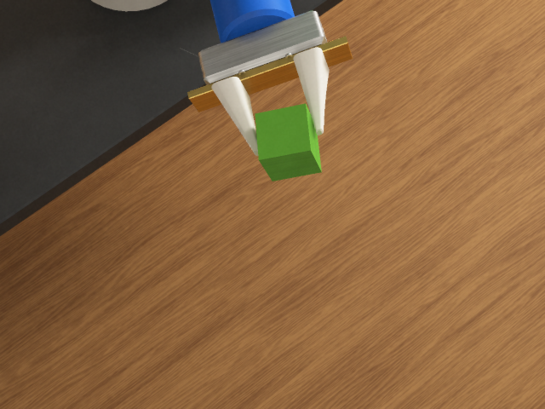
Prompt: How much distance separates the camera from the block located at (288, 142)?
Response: Around 51 cm

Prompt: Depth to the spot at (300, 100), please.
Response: Around 172 cm

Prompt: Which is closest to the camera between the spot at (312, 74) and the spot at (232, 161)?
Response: The spot at (312, 74)

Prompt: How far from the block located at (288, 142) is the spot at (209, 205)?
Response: Around 116 cm

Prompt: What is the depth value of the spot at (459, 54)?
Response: Around 175 cm

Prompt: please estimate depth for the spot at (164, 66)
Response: Around 83 cm

